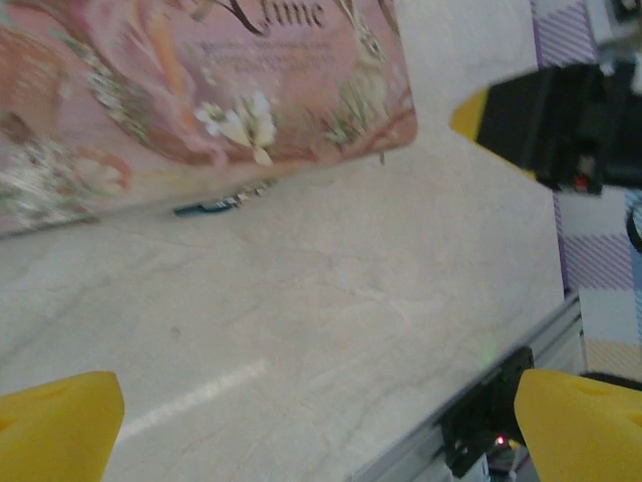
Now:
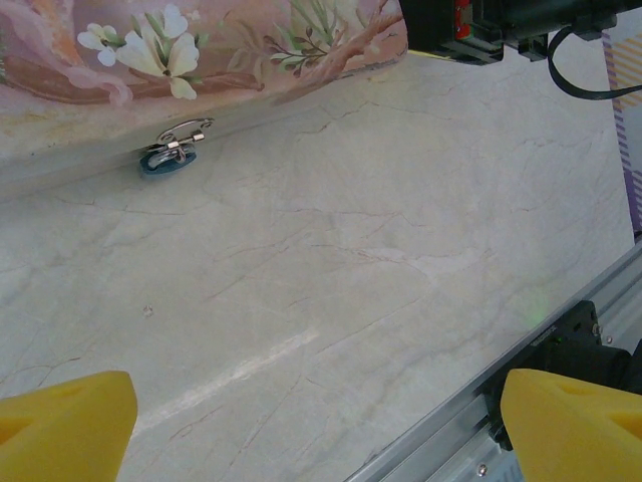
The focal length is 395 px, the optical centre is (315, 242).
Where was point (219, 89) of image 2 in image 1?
[286, 159]
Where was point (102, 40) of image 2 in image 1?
[211, 116]
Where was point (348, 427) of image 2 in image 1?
[330, 449]
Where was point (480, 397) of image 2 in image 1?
[439, 428]
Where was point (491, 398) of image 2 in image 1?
[448, 429]
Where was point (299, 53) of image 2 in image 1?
[343, 134]
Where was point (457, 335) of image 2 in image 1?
[423, 371]
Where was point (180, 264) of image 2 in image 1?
[206, 292]
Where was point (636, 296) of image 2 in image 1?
[564, 345]
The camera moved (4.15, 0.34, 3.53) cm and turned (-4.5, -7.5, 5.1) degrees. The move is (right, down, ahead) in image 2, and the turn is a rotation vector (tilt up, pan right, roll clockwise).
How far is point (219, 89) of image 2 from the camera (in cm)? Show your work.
Same point in image 1: (286, 159)
Lens distortion: small
Corrected for the turn = (286, 159) rotated by (4.5, 7.5, -5.1) degrees = (329, 127)
Disparity in x = 329 - 219 = 110 px
Pixels from centre = 329 - 315 = 14 px
Depth = (focal length × move right - pixels from centre × move ahead) / disparity = (395 × 4.15 - 14 × 3.53) / 110 = (1639.25 - 49.42) / 110 = 1589.83 / 110 = 14.5 cm
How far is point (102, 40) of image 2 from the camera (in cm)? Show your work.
Same point in image 1: (211, 116)
Lens distortion: small
Corrected for the turn = (211, 116) rotated by (4.5, 7.5, -5.1) degrees = (251, 92)
Disparity in x = 251 - 102 = 149 px
Pixels from centre = 251 - 315 = -64 px
Depth = (focal length × move right - pixels from centre × move ahead) / disparity = (395 × 4.15 - (-64) × 3.53) / 149 = (1639.25 - (-225.92)) / 149 = 1865.17 / 149 = 12.5 cm
